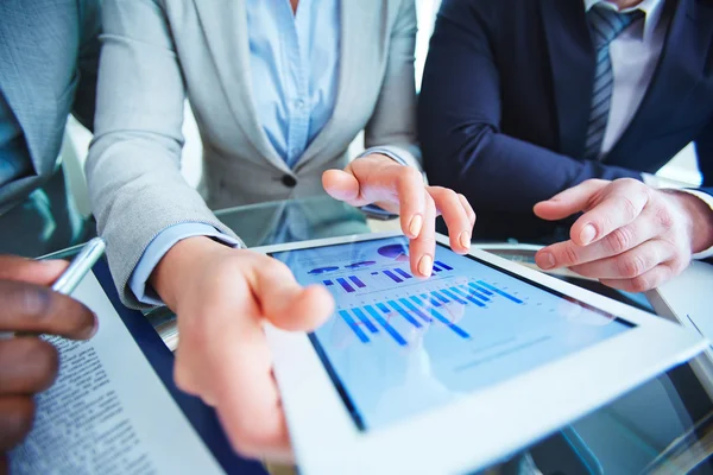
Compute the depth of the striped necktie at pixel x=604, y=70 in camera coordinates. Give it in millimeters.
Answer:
It's 483 mm away.
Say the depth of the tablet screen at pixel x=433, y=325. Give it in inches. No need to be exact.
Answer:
It's 10 in away.
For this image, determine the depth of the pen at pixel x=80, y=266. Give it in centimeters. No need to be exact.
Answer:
The depth is 25 cm.
